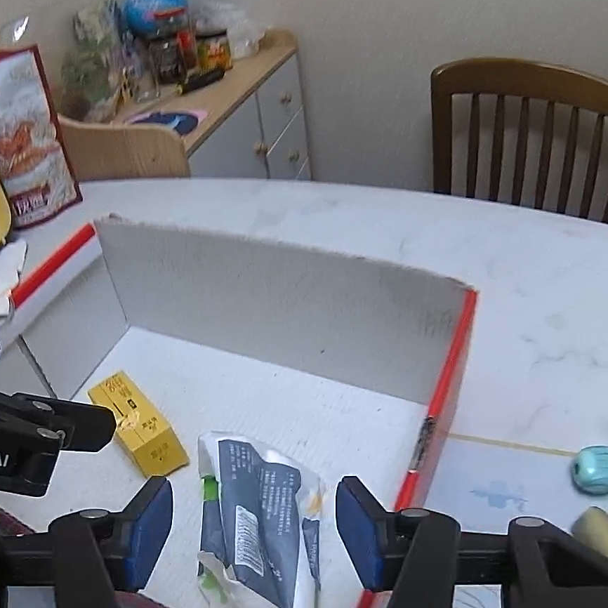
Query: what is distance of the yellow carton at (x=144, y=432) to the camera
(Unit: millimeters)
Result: approximately 323 mm
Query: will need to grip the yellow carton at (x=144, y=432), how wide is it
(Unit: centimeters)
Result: approximately 3.1 cm
